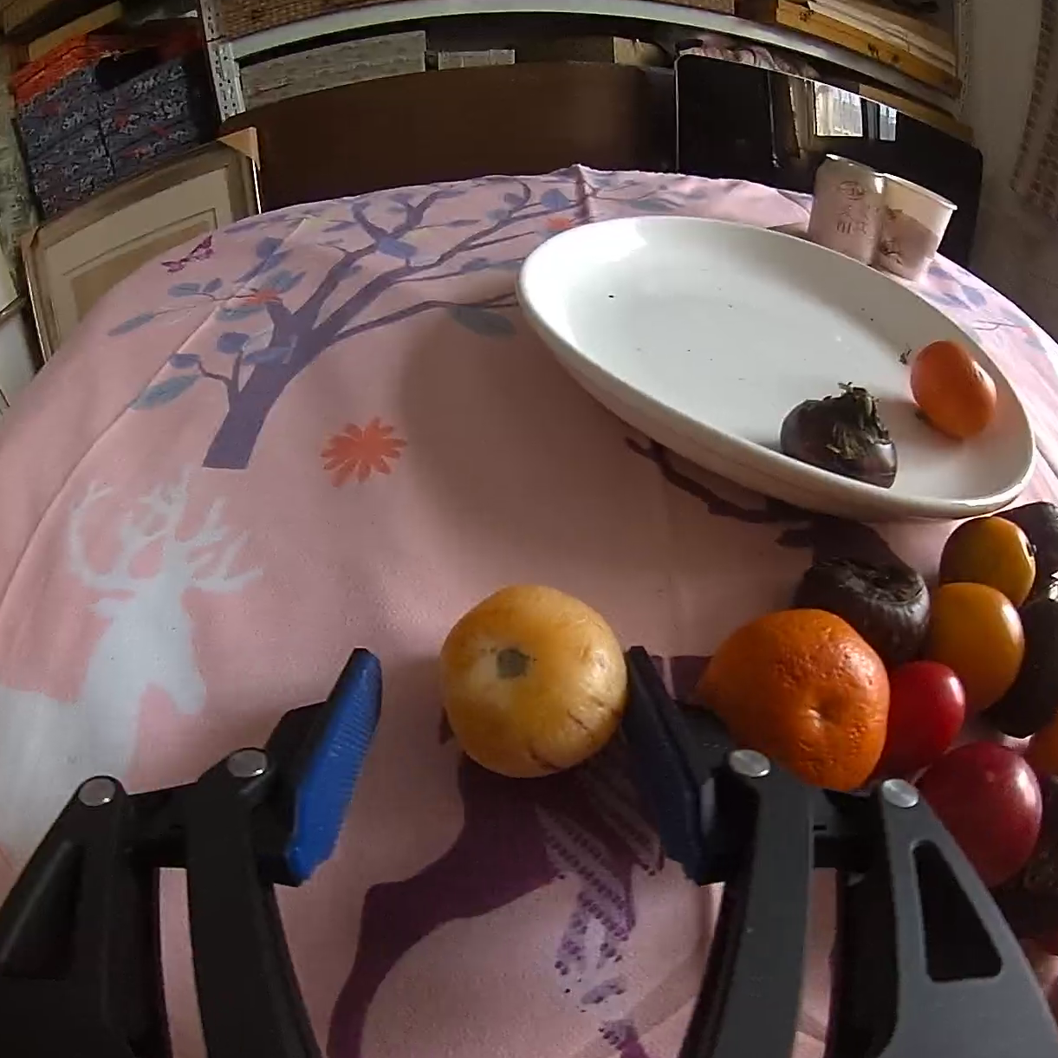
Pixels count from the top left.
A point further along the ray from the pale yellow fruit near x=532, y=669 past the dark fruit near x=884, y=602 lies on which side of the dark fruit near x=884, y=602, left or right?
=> right
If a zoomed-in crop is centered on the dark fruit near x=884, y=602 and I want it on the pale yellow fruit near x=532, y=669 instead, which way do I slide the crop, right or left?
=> left
